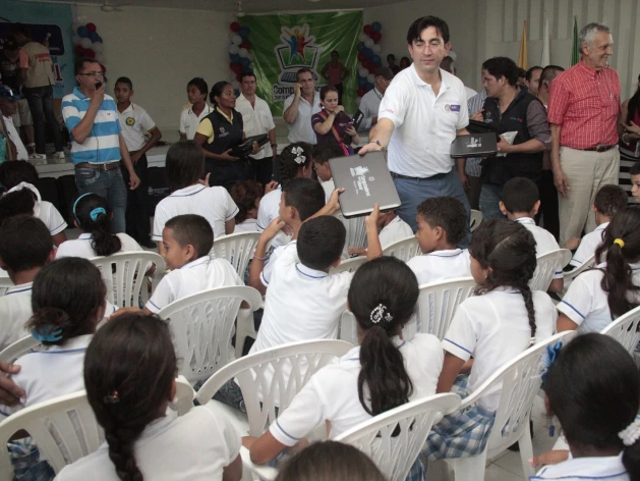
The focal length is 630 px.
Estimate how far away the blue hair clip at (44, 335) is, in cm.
157.8
